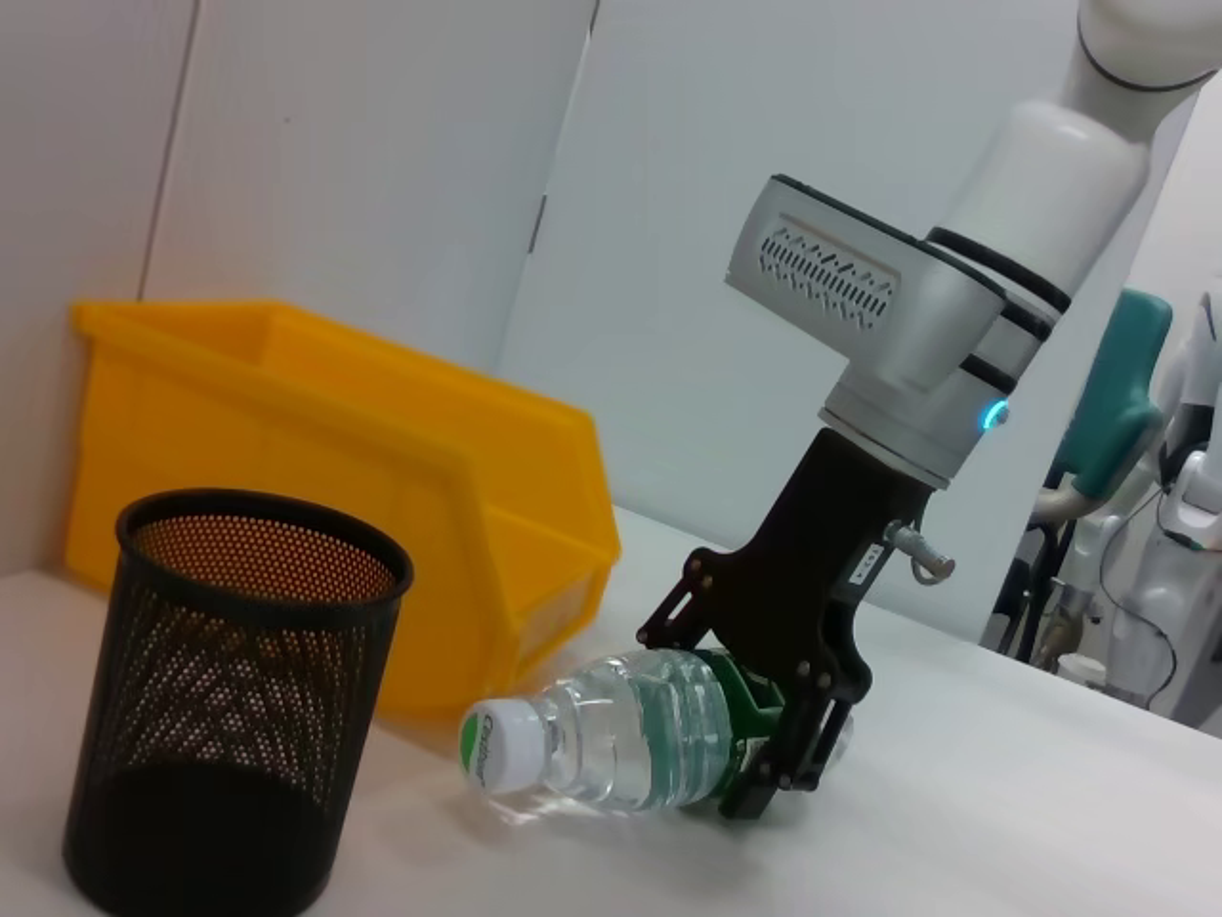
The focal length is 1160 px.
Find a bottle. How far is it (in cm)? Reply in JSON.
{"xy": [611, 734], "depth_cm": 42.3}
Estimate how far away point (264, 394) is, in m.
0.453
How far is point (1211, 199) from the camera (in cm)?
209.9
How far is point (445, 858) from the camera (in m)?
0.396
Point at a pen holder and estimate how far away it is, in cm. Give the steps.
Position in the image: (220, 709)
Edges: (92, 688), (367, 735)
Size in the image = sqrt((367 - 92)^2 + (735 - 688)^2) = 279 px
True size ≈ 7.7 cm
Distance from the camera = focal length * true size / size in the image = 1160 * 7.7 / 279 = 32.0 cm
